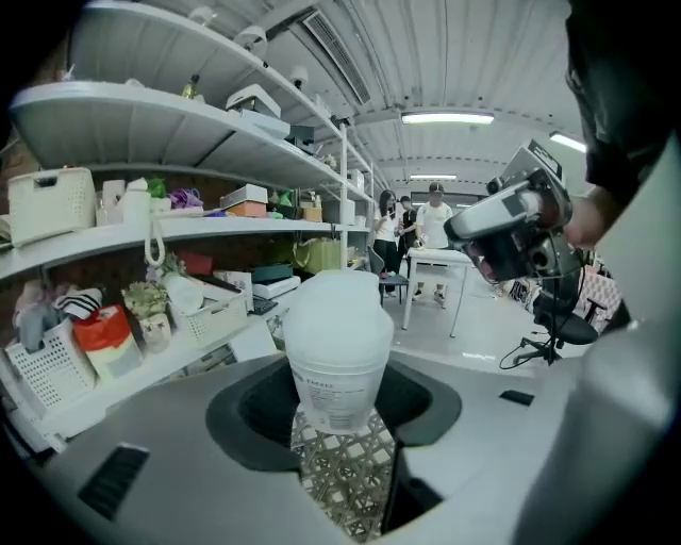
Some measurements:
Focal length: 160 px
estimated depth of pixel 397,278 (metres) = 1.849
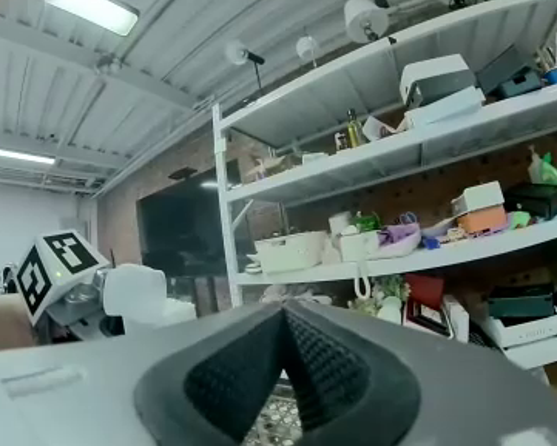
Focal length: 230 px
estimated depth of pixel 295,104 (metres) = 1.061
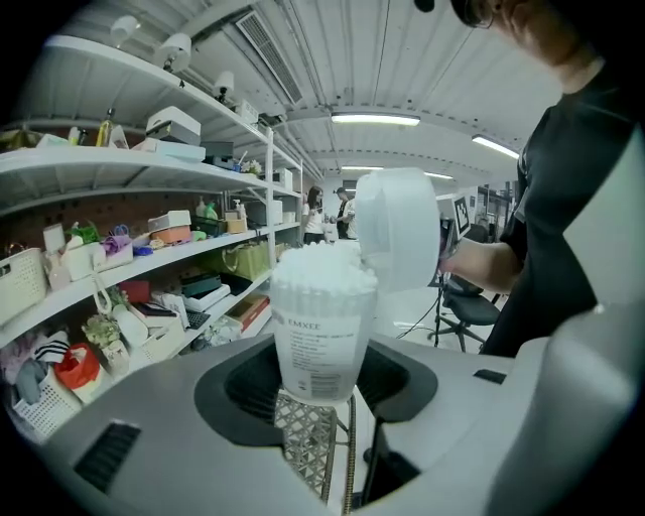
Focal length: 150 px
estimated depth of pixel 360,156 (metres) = 3.449
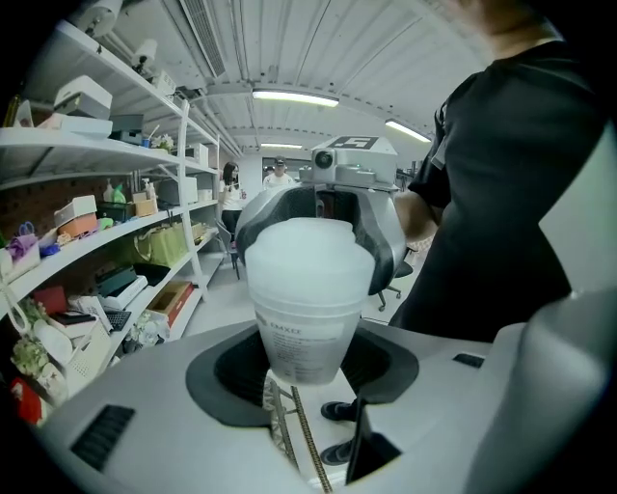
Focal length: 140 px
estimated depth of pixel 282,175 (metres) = 2.066
